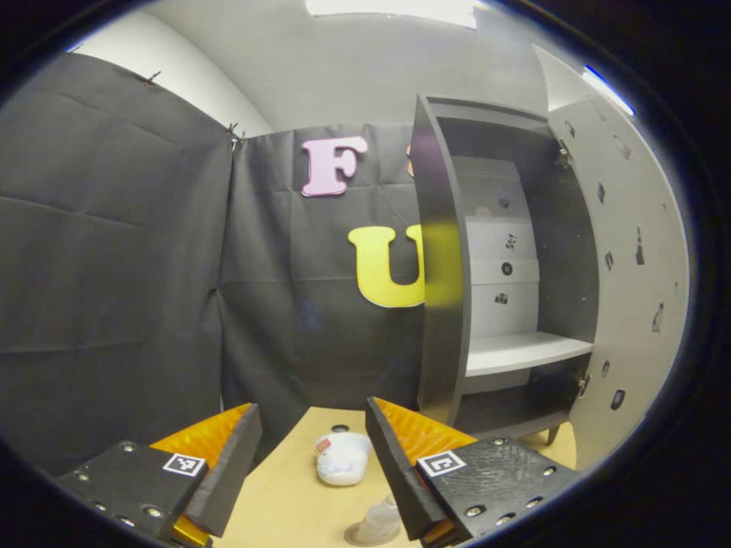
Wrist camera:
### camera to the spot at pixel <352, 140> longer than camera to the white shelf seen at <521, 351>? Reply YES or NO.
YES

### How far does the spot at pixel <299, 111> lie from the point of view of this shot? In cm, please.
215.1

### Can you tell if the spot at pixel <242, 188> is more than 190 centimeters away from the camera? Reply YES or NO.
NO

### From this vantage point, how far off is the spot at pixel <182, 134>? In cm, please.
68.0

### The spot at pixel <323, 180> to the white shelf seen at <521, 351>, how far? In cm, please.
94.9

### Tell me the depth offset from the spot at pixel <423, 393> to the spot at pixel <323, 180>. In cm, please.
33.5

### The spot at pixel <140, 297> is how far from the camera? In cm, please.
51.8

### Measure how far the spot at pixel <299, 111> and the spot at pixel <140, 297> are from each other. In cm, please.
264.3

